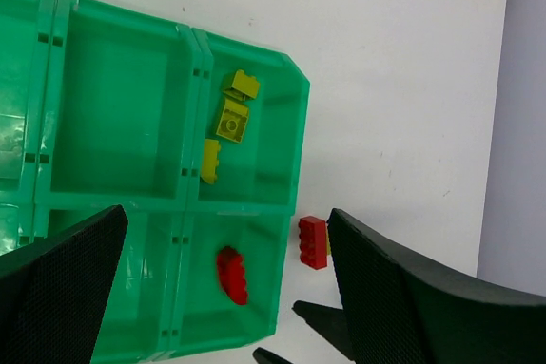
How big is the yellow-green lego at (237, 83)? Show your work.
Real size ≈ 3.7 cm
Edge pixels: (225, 78), (256, 92)
Apparent size = √((256 - 225)² + (92 - 78)²) = 34 px
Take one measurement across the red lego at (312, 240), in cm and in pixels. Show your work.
Real size ≈ 6.6 cm
Edge pixels: (312, 217), (312, 267)
Apparent size = 267 - 217 = 50 px
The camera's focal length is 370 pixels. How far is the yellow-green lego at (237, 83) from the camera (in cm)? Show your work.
Depth = focal length · real size / apparent size = 370 · 3.7 / 34 = 40.3 cm
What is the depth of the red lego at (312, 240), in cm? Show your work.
Depth = focal length · real size / apparent size = 370 · 6.6 / 50 = 48.8 cm
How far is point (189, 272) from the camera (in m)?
0.432
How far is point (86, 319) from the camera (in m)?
0.113
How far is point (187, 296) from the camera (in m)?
0.436
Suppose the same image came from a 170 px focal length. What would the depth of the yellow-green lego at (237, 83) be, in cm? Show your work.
Depth = focal length · real size / apparent size = 170 · 3.7 / 34 = 18.5 cm
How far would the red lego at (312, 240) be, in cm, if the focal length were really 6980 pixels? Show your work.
Depth = focal length · real size / apparent size = 6980 · 6.6 / 50 = 921.4 cm
